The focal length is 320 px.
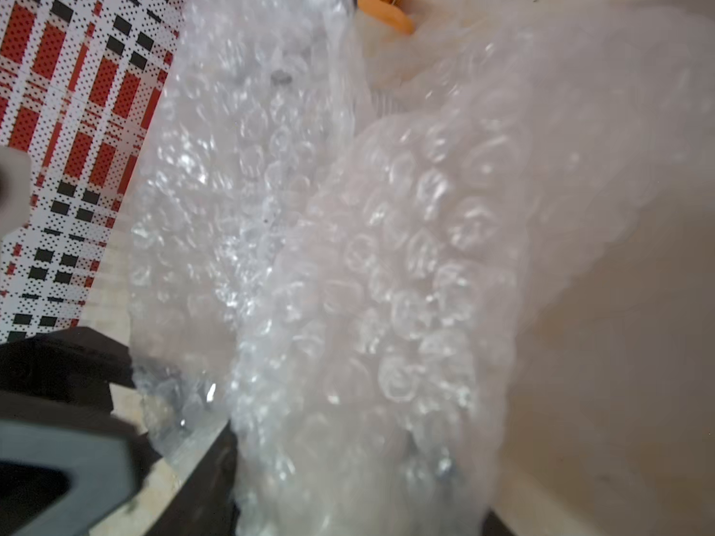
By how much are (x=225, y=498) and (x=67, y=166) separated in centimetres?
61.8

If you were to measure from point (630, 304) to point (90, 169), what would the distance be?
669 mm

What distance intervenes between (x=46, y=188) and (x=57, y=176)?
23 millimetres

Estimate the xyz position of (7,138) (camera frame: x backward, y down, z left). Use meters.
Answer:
(-0.401, -0.174, 0.504)

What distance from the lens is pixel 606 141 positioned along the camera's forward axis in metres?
0.127

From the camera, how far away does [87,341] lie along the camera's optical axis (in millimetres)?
127

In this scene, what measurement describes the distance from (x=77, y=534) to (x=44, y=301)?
0.630 meters

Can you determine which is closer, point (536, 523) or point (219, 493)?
point (219, 493)

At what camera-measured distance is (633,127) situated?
4.87 inches

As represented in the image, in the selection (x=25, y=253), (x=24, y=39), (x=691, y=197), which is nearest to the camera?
(x=691, y=197)

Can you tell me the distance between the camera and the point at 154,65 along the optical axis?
0.505 metres

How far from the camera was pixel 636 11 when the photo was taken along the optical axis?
0.429 ft

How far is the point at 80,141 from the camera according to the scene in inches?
18.31

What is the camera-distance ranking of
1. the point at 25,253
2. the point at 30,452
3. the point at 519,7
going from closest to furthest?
the point at 30,452 < the point at 519,7 < the point at 25,253

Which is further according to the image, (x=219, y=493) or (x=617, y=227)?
(x=617, y=227)

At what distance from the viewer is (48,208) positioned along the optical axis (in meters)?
0.460

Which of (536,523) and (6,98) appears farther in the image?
(6,98)

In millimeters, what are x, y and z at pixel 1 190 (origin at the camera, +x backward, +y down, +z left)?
(-107, -28, 137)

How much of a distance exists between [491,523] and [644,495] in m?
0.071

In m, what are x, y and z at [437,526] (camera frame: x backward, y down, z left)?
(-0.071, 0.050, -0.016)

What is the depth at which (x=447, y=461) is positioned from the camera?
7.9cm

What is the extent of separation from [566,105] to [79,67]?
628mm

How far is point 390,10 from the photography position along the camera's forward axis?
0.610 ft
